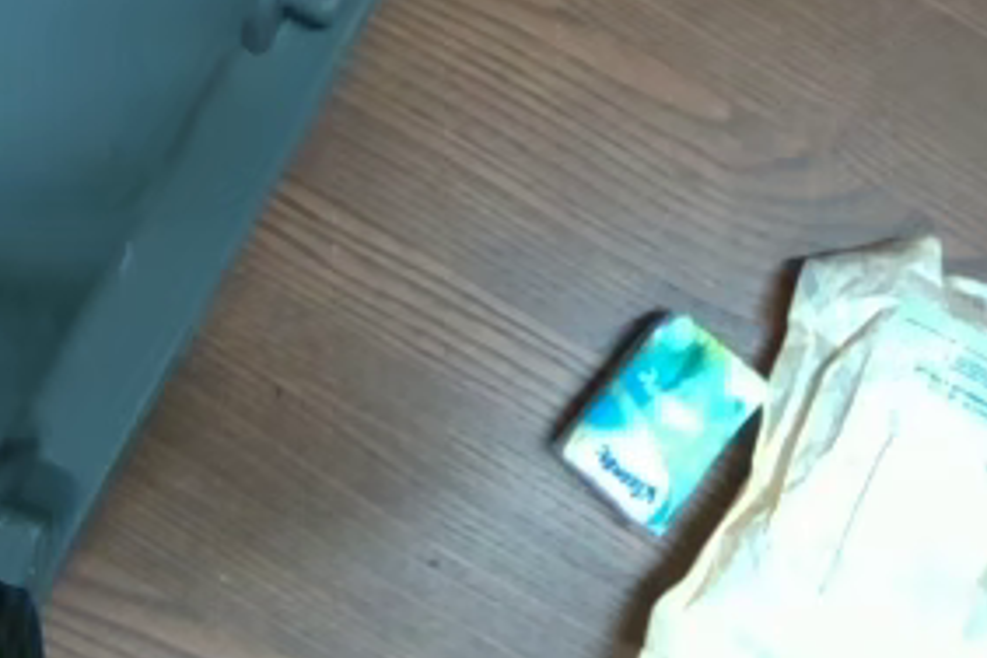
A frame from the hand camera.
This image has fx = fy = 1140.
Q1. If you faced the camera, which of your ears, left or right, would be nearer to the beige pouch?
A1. left

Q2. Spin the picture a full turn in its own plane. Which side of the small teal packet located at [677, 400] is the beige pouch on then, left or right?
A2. right

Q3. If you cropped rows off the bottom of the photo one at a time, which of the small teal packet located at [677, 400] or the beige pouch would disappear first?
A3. the beige pouch

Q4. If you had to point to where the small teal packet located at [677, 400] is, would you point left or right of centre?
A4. right

